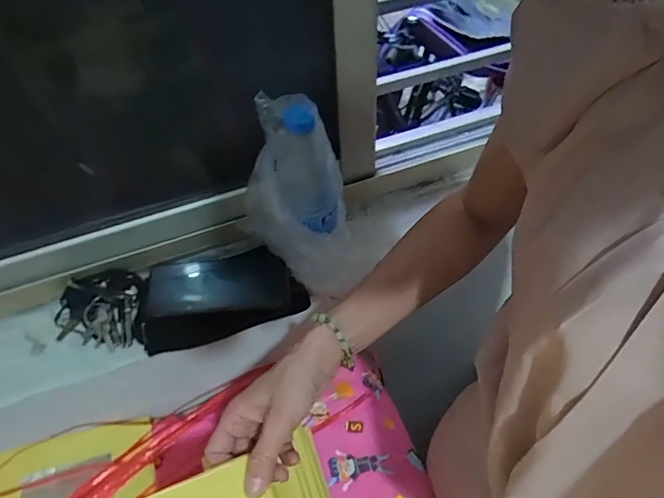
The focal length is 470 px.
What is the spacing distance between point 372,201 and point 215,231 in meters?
0.222

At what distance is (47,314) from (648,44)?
64.2 cm

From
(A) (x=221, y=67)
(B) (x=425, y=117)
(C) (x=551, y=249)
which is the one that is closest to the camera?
(C) (x=551, y=249)

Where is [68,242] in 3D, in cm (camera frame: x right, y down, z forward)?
(-30.4, -0.7, 54.5)

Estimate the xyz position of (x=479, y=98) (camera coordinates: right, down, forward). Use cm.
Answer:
(74.3, -75.9, 237.8)

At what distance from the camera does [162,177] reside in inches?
24.26

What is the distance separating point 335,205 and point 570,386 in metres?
0.364

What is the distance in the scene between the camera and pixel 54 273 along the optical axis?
0.553 meters

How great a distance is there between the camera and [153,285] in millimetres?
601

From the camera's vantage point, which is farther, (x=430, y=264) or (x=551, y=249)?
(x=430, y=264)

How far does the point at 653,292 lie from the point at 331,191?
375mm

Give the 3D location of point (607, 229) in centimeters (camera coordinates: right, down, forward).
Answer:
(12.6, -0.9, 21.6)

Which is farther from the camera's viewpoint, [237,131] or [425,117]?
[425,117]

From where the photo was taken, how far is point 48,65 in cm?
94.0

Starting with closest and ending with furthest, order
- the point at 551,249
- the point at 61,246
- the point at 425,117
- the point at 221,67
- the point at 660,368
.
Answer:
the point at 660,368 < the point at 551,249 < the point at 221,67 < the point at 61,246 < the point at 425,117

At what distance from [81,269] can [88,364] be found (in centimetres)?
11.2

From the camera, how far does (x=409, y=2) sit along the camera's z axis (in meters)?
0.641

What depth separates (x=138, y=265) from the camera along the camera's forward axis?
58.6 centimetres

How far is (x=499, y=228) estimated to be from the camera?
462mm

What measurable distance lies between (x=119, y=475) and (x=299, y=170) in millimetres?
435

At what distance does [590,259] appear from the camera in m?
0.222

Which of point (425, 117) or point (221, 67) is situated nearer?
point (221, 67)

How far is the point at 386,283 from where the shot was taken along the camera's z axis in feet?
1.405
